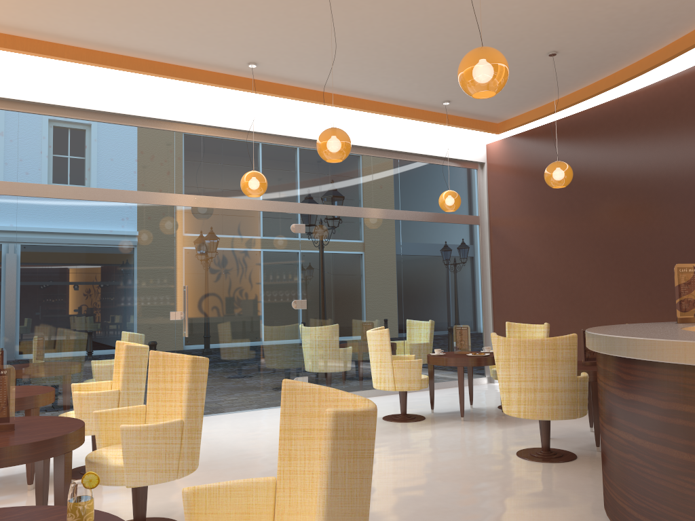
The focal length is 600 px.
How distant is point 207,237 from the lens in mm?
7299

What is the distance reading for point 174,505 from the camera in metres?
3.94

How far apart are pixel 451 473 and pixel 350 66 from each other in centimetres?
455

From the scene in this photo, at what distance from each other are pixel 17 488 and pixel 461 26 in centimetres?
554

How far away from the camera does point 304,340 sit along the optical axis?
7.86 meters

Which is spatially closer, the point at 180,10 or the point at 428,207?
the point at 180,10

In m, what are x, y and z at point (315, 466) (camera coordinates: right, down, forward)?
(-0.11, 0.71, 2.07)

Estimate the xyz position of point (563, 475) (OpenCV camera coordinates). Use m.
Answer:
(1.58, 1.57, 4.39)

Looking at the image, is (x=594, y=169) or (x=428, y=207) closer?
(x=594, y=169)

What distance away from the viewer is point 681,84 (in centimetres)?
674

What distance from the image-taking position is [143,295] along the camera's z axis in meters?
6.87

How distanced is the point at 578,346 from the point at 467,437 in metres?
3.10

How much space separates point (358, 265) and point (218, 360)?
7.65ft

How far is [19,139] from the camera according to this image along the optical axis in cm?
634

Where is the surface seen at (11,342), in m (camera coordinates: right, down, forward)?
(-3.44, 0.84, 6.16)

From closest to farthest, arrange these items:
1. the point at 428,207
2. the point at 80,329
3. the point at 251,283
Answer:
the point at 80,329
the point at 251,283
the point at 428,207

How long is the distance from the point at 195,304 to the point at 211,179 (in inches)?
60.9

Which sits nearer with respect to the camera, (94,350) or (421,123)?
(94,350)

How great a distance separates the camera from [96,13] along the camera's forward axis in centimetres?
551

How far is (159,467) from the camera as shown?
3.22 metres

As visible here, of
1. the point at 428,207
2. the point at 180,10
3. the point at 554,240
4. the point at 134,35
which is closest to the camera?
the point at 180,10

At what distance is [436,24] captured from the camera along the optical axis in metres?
5.90

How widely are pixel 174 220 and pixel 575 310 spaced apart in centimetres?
534
